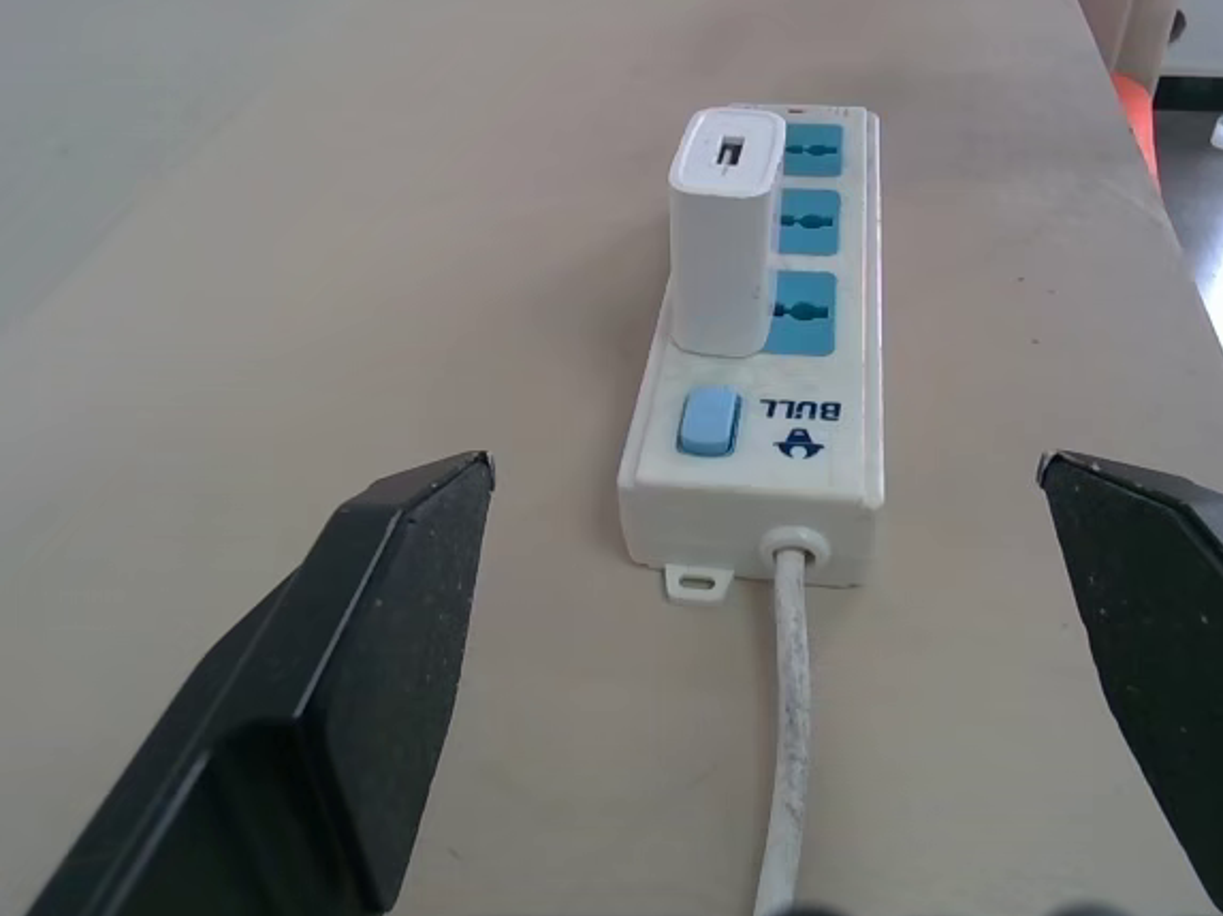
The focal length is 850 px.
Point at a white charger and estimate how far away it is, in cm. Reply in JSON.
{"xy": [728, 163], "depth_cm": 17.6}
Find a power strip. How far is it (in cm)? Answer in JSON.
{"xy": [713, 498], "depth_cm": 17.6}
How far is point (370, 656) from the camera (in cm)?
6.7
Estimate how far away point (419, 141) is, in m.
0.329
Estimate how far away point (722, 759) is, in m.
0.166
